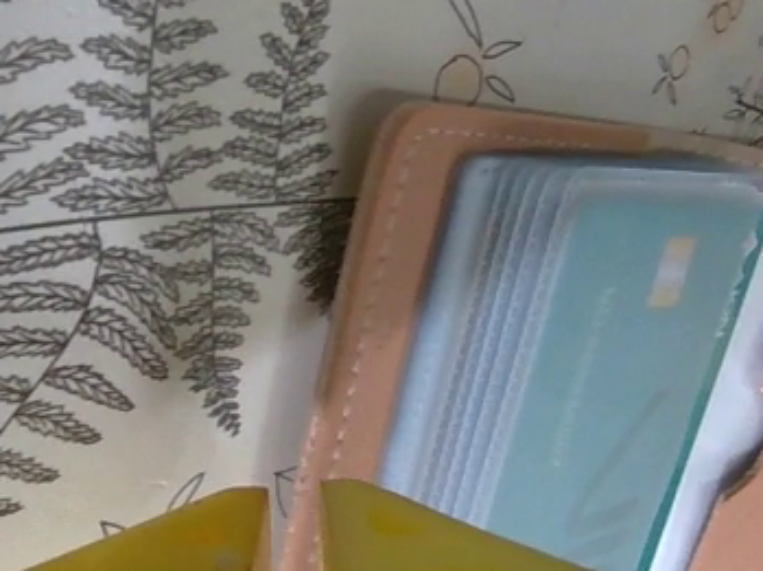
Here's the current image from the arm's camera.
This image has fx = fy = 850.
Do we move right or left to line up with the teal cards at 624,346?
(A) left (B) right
(B)
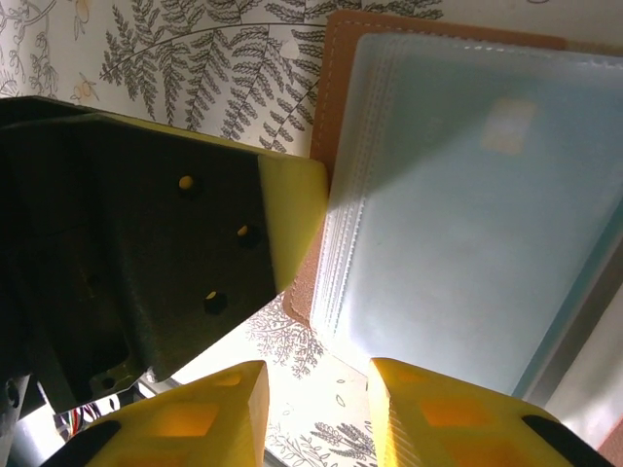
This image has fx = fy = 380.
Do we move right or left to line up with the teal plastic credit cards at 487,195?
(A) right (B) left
(A)
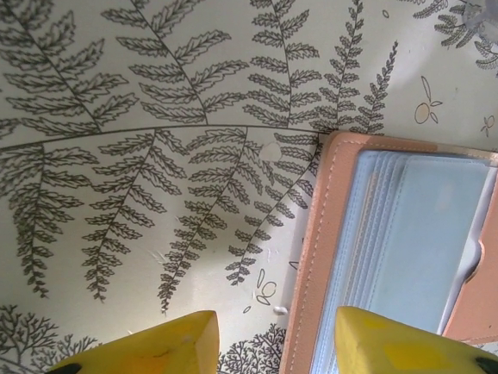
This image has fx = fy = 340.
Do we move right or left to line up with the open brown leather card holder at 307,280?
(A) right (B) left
(A)
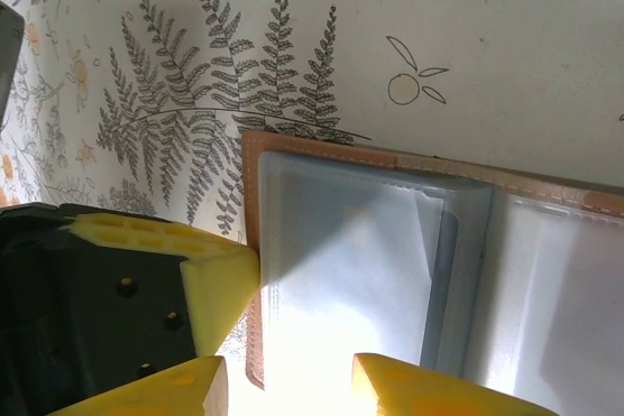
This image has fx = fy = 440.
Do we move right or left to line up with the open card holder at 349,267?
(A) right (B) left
(A)
